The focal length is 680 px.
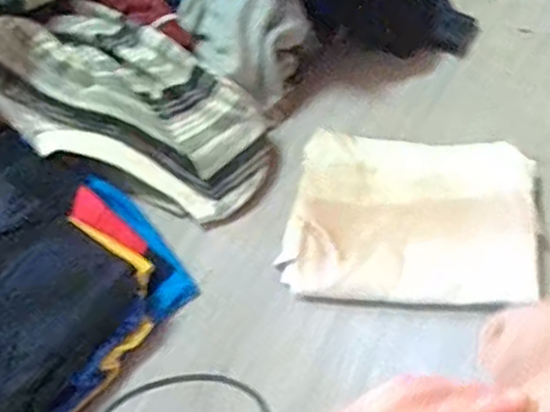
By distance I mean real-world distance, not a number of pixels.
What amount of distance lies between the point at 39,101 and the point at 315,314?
1.178 feet

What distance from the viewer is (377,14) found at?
2.630ft

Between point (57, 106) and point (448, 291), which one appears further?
point (57, 106)

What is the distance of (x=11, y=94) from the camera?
735 mm

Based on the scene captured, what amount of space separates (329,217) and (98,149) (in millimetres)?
251

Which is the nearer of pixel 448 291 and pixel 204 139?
pixel 448 291

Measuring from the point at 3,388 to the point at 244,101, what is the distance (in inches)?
13.57

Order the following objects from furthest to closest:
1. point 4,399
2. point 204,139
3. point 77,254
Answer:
point 204,139 > point 77,254 > point 4,399

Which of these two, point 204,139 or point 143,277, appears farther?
point 204,139

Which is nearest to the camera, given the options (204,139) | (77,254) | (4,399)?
(4,399)

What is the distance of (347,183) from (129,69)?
257 millimetres

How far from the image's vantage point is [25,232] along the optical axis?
657 millimetres

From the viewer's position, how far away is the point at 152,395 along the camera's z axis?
62.6cm

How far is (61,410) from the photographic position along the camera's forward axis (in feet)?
1.999

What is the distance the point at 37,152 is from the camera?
2.406 ft

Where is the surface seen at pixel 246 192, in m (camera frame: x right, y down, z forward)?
(-0.028, -0.014, 0.719)

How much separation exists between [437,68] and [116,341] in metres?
0.488

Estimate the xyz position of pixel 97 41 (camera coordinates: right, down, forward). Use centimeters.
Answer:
(-18.3, -17.3, 73.5)

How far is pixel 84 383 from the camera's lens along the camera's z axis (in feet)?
2.008

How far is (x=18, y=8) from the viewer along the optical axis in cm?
71.7

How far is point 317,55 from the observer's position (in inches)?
31.37

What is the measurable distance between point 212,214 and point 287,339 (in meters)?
0.154

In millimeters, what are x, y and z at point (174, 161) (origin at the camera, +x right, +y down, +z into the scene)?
(-104, -48, 739)
